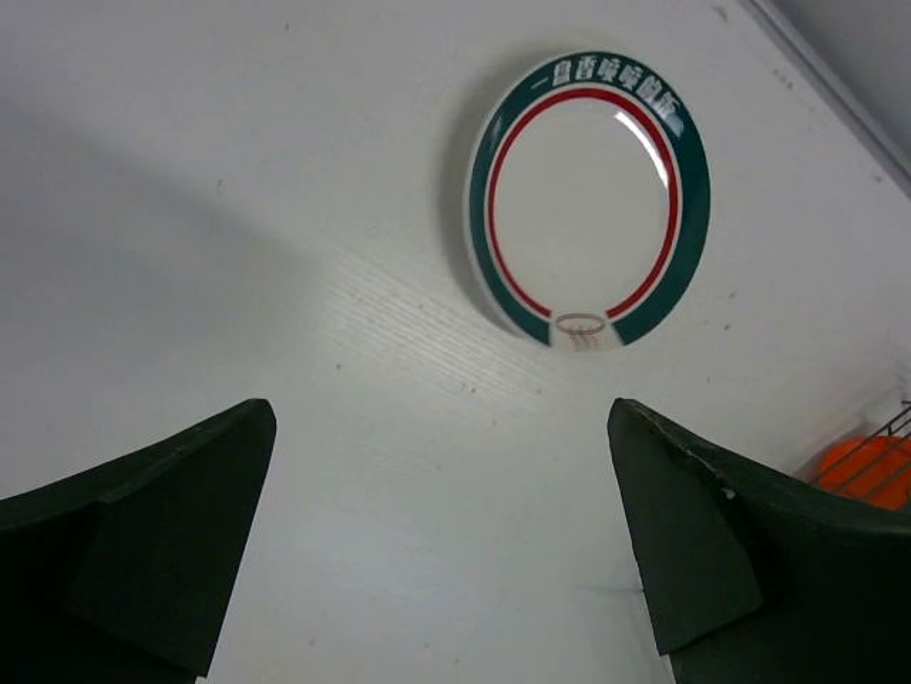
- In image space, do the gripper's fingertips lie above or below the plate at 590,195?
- Below.
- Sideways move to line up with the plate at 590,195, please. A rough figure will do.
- 10 cm to the right.
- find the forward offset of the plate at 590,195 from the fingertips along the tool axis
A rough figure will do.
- 24 cm.
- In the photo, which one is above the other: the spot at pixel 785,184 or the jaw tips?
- The spot at pixel 785,184.
